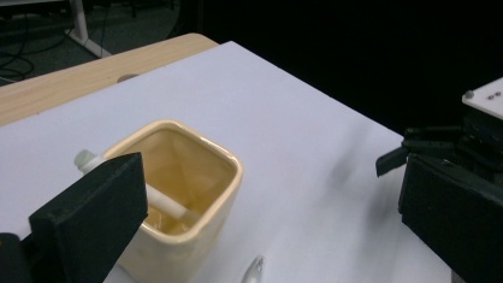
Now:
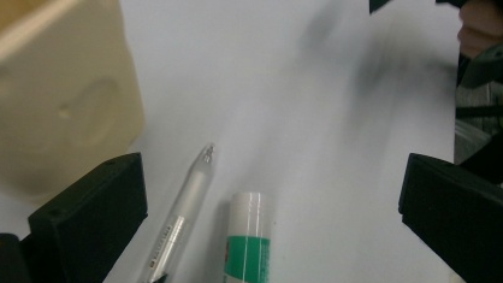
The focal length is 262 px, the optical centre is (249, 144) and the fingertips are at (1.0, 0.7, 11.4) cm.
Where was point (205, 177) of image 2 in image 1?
[256, 282]
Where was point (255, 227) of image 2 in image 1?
out of view
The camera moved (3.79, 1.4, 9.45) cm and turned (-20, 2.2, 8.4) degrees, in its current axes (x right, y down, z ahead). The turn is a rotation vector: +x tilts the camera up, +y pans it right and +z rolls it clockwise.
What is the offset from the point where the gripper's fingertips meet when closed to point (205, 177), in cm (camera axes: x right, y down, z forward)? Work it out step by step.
Match in image 1: (256, 282)
Lens distortion: small
Without the rotation = (256, 282) rotated by (20, -2.2, -8.4) degrees = (257, 178)
Shift in x = 257 - 205 = 52 px
Pixels from centre = 257 - 249 = 8 px
Depth = (focal length * move right - pixels from centre * move ahead) / shift = (262 * 3.79 - 8 * 9.45) / 52 = (992.98 - 75.6) / 52 = 917.38 / 52 = 17.6 cm
Right of the camera = (x - centre x) * depth / focal length = (205 - 249) * 17.6 / 262 = -3.0 cm
Down from the camera = (y - centre y) * depth / focal length = (177 - 144) * 17.6 / 262 = 2.2 cm
Offset = (right, down, depth) - fingertips = (-3.0, 2.2, 17.6) - (1.0, 0.7, 11.4) = (-4.0, 1.5, 6.2) cm
If I closed now, would that point be between the fingertips? no
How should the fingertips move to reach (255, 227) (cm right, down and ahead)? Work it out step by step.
Match in image 1: out of view, so can't triangulate
Depth ≈ 14.7 cm
Right of the camera = (x - centre x) * depth / focal length = (255 - 249) * 14.7 / 262 = 0.3 cm
Down from the camera = (y - centre y) * depth / focal length = (227 - 144) * 14.7 / 262 = 4.7 cm
Offset = (right, down, depth) - fingertips = (0.3, 4.7, 14.7) - (1.0, 0.7, 11.4) = (-0.7, 4.0, 3.3) cm
If I closed now, would that point be between the fingertips? no
